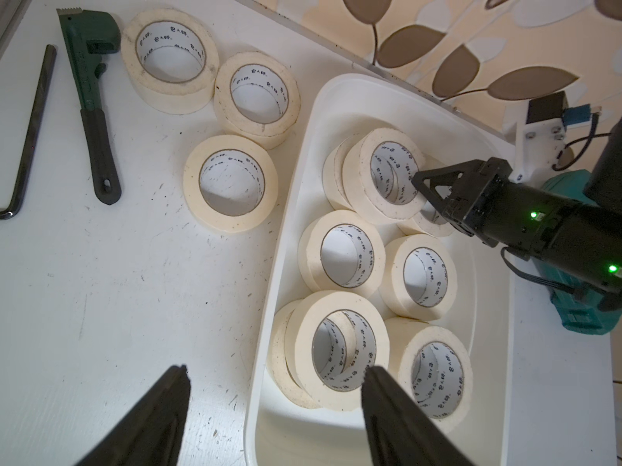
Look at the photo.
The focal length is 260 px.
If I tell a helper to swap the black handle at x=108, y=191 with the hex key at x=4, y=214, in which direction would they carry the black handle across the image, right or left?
left

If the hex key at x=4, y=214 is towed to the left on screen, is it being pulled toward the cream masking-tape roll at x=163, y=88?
no

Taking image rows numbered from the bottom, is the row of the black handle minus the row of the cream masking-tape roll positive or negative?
negative

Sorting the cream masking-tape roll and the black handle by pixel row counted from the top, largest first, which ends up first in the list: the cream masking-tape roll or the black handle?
the black handle

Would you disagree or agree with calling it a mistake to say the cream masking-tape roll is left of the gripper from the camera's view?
disagree

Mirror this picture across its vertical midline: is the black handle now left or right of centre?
right

